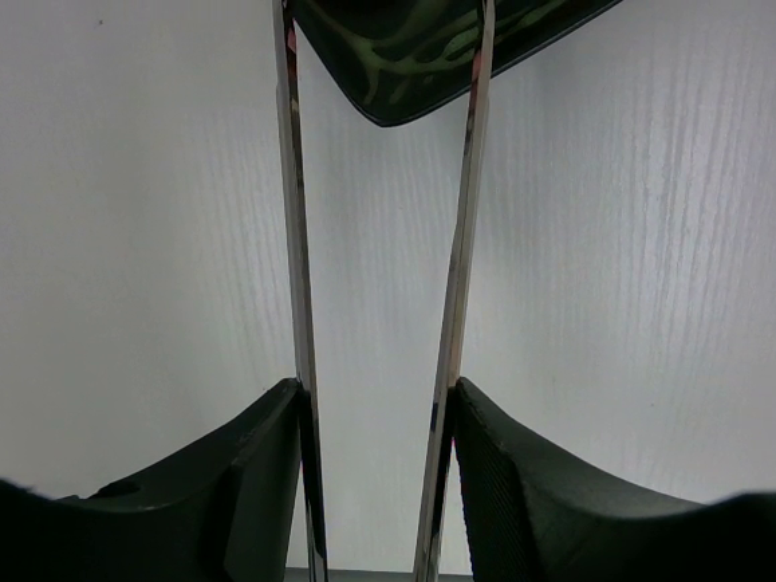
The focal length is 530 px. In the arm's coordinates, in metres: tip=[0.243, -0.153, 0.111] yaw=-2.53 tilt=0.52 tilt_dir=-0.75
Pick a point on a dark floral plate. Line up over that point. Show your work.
Dark floral plate: pixel (396, 54)
Going straight down, the gripper lands at: (402, 288)
Error right in the picture ≈ -0.001 m
Error up in the picture ≈ 0.095 m
Picture right, in the arm's axes = (cos(yaw), sin(yaw)) = (cos(-2.53), sin(-2.53)) = (-0.819, -0.574)
Picture up, in the arm's axes = (-sin(yaw), cos(yaw)) = (0.574, -0.819)
Move = error right × picture right + error up × picture up = -0.001 × (-0.819, -0.574) + 0.095 × (0.574, -0.819) = (0.055, -0.077) m
Target = tip + move = (0.243, -0.153) + (0.055, -0.077) = (0.298, -0.230) m
Length of the move = √(0.055² + (-0.077)²) = 0.095 m
Already lined up (within 0.02 m)? 0.095 ≥ 0.02, so no
